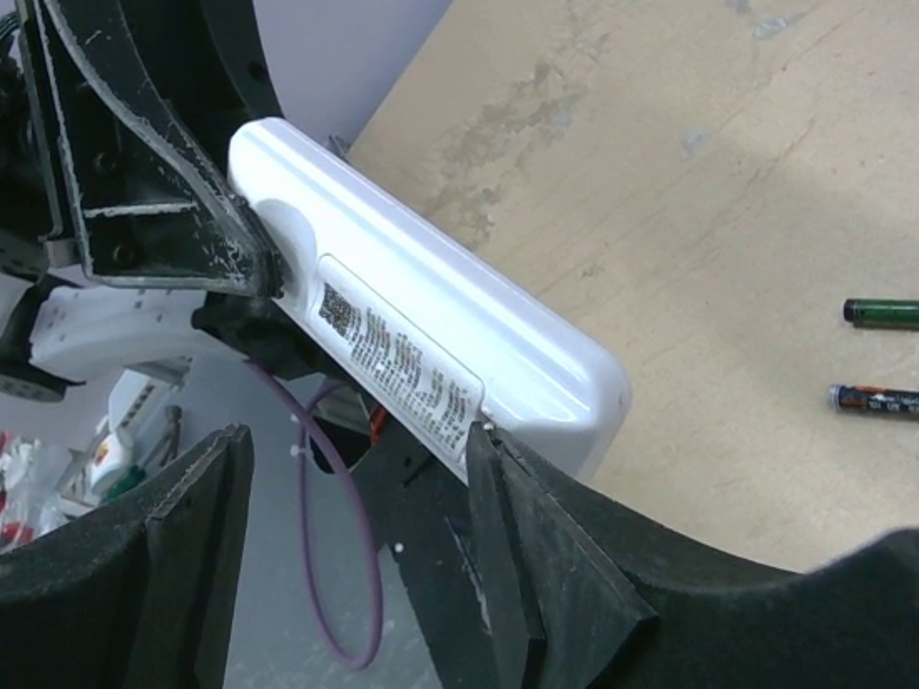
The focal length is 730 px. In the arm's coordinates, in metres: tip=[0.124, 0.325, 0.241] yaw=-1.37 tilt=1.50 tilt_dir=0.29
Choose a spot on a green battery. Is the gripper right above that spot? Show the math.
Green battery: at (879, 313)
Spot straight below the gripper: (437, 454)
Error right in the image ≈ 0.056 m
Error up in the image ≈ 0.096 m
Image right, in the arm's axes = (cos(yaw), sin(yaw)) = (cos(-1.37), sin(-1.37)) = (0.199, -0.980)
Image up, in the arm's axes = (-sin(yaw), cos(yaw)) = (0.980, 0.199)
Move = error right × image right + error up × image up = 0.056 × (0.199, -0.980) + 0.096 × (0.980, 0.199) = (0.105, -0.036) m
Target = tip + move = (0.124, 0.325) + (0.105, -0.036) = (0.229, 0.289) m
Distance to move = √(0.105² + (-0.036)²) = 0.111 m
Lined up (within 0.02 m)? 0.111 ≥ 0.02, so no
